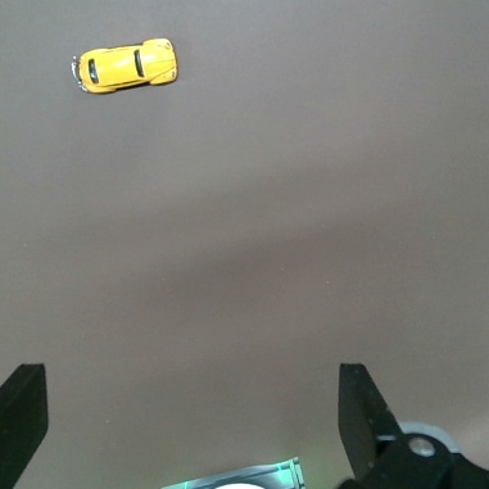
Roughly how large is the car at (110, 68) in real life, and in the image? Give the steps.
True span ≈ 11.7 cm
Opposite edges: (74, 75), (177, 58)
Span in pixels = √((177 - 74)² + (75 - 58)²) = 104 px
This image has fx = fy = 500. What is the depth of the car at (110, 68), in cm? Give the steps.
Depth = focal length × true span / span in pixels = 500 × 11.7 / 104 = 56.2 cm
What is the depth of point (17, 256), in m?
0.602
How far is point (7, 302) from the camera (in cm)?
61.4
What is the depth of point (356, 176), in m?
0.601
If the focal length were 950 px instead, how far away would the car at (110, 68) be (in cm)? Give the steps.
Depth = focal length × true span / span in pixels = 950 × 11.7 / 104 = 106.9 cm
